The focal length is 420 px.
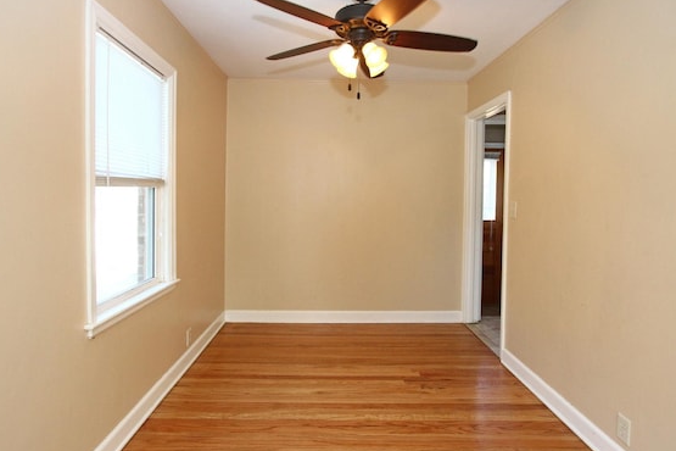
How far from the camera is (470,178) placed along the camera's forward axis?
175 inches

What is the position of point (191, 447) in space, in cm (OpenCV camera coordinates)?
(-76, 116, 216)

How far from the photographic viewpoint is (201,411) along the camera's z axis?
2.54 meters

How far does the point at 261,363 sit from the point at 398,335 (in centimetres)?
142

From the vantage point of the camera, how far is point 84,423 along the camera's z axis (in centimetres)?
181

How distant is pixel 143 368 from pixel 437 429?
1.72 meters

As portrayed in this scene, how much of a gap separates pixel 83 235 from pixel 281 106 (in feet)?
9.50

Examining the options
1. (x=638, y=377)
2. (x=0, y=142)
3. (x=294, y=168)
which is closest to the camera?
(x=0, y=142)

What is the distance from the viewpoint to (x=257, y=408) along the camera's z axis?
102 inches

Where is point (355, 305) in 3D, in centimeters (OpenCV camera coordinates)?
(18, 84, 448)

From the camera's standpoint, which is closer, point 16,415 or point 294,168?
point 16,415

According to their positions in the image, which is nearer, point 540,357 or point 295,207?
point 540,357

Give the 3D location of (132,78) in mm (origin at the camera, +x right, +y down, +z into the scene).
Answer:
(-1132, -806, 2284)

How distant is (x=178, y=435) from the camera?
2.26 meters

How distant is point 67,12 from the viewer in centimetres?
163

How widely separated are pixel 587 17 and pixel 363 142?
2286mm

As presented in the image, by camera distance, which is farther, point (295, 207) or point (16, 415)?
point (295, 207)

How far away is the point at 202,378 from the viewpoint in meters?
3.01

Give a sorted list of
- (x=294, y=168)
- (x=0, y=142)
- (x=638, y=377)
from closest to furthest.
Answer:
(x=0, y=142) → (x=638, y=377) → (x=294, y=168)

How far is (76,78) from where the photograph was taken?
66.8 inches

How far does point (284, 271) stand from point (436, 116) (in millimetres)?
2250

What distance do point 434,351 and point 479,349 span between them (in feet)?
1.38

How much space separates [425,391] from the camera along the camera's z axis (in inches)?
114
